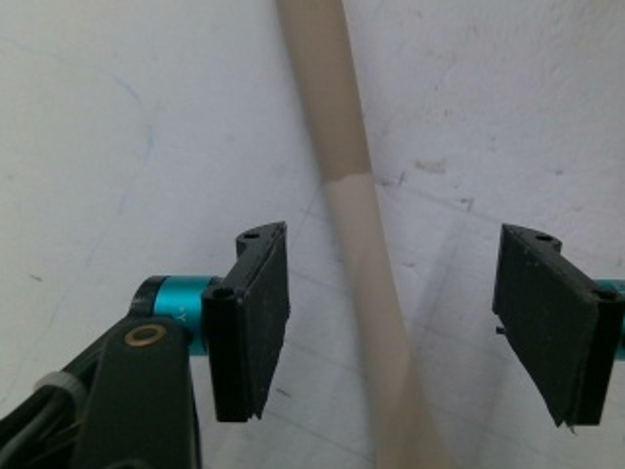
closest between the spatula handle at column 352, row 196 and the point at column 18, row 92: The spatula handle at column 352, row 196
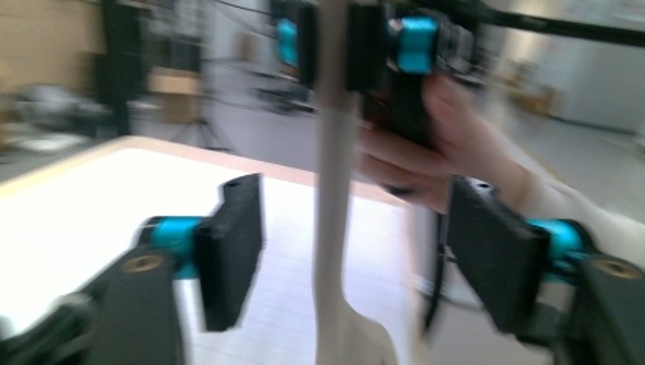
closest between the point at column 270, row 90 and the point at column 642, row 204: The point at column 642, row 204
